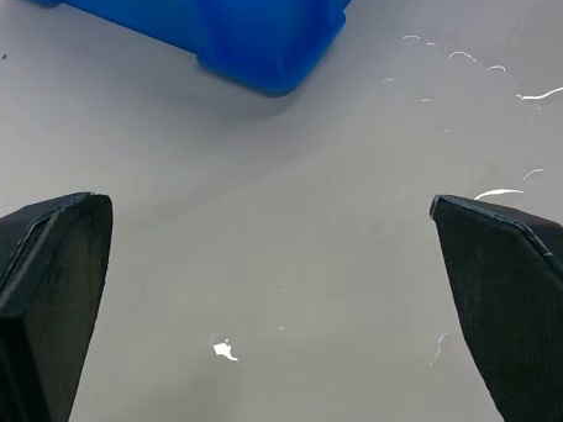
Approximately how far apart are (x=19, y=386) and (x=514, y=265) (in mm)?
72

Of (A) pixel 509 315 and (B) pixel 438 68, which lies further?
(B) pixel 438 68

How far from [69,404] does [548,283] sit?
0.071 metres

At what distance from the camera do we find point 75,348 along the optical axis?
0.072m

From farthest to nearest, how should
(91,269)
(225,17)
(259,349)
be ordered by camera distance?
1. (225,17)
2. (259,349)
3. (91,269)

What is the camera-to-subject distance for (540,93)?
187mm

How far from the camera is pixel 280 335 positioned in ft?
0.457

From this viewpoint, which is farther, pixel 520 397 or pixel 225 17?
pixel 225 17

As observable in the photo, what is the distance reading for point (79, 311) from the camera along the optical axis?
7.5 cm

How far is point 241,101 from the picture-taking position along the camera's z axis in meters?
0.198

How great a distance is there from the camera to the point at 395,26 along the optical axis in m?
0.212

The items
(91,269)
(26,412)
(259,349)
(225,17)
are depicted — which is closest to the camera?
(26,412)

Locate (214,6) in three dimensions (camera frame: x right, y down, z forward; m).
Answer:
(-0.025, -0.074, 0.177)

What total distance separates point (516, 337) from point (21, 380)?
70 millimetres

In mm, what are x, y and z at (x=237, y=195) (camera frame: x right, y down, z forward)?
(-16, -5, 173)

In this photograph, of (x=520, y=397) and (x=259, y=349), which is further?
(x=259, y=349)

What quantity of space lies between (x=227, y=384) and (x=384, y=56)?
144 millimetres

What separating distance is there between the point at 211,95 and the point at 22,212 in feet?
0.449

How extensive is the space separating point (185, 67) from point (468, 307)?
0.166 m

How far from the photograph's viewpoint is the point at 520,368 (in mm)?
73

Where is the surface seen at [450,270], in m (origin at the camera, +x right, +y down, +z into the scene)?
(0.032, 0.012, 0.095)

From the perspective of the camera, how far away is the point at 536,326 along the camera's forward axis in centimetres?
7.0

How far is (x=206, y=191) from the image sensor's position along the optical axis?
175 millimetres
